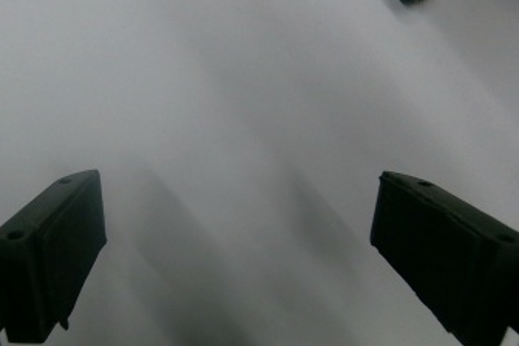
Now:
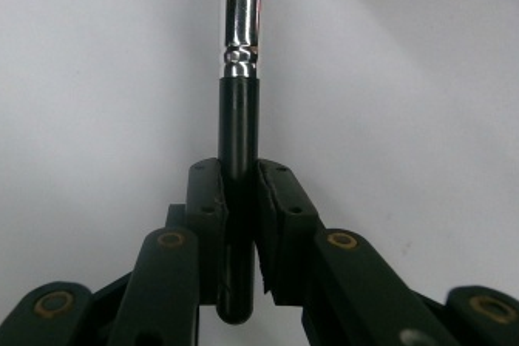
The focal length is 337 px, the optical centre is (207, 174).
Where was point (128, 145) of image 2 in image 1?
[216, 210]
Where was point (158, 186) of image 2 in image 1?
[245, 254]
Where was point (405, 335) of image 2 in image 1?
on the gripper
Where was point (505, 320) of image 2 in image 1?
on the gripper
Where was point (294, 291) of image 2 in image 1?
on the gripper
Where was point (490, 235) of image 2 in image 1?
out of view
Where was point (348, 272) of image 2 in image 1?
on the gripper
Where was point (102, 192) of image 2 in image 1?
[186, 259]
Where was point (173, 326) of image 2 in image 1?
on the gripper
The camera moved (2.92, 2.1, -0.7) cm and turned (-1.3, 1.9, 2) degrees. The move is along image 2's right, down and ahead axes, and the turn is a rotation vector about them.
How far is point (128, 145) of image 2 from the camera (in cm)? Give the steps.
Match in image 1: (216, 210)
Lens distortion: small
Without the rotation = (216, 210) rotated by (1.3, -1.9, -2) degrees = (206, 202)
Parallax in x = 206 - 128 = 78 px
Pixels from centre = 206 - 207 = -1 px
Depth = (focal length · move right - pixels from centre · move ahead) / parallax = (337 · 2.92 - (-1) · (-0.7)) / 78 = (984.04 - 0.7) / 78 = 983.34 / 78 = 12.6 cm
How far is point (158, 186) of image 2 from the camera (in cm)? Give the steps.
Match in image 1: (245, 254)
Lens distortion: small
Without the rotation = (245, 254) rotated by (1.3, -1.9, -2) degrees = (236, 245)
Parallax in x = 236 - 158 = 78 px
Pixels from centre = 236 - 207 = 29 px
Depth = (focal length · move right - pixels from centre · move ahead) / parallax = (337 · 2.92 - 29 · (-0.7)) / 78 = (984.04 - (-20.3)) / 78 = 1004.34 / 78 = 12.9 cm
